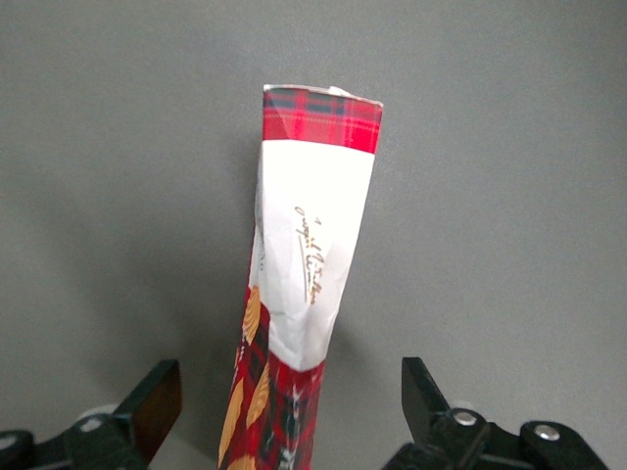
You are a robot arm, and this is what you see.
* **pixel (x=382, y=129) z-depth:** 234 mm
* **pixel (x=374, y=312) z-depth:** 245 mm
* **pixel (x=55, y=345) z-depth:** 229 mm
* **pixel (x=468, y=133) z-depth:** 239 mm
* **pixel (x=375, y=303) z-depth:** 244 mm
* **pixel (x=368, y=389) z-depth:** 249 mm
